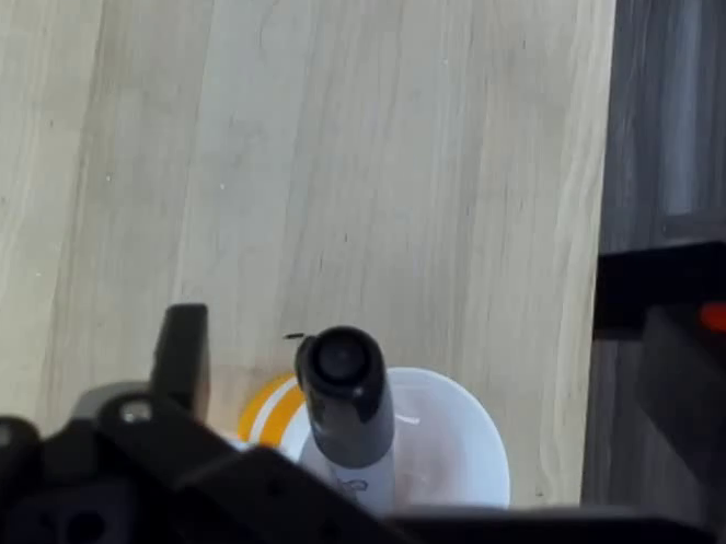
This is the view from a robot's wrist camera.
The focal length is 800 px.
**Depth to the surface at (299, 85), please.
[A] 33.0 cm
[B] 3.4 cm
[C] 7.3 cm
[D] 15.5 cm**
A

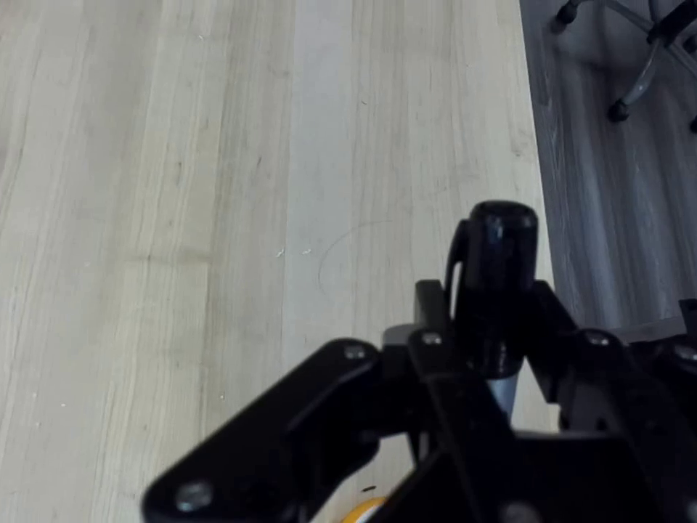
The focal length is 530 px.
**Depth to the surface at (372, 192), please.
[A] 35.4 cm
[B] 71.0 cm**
A

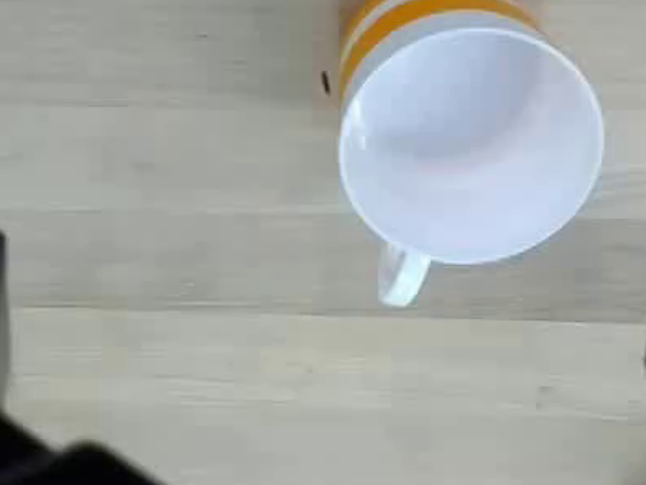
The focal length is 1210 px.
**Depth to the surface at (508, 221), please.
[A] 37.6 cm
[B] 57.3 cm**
A

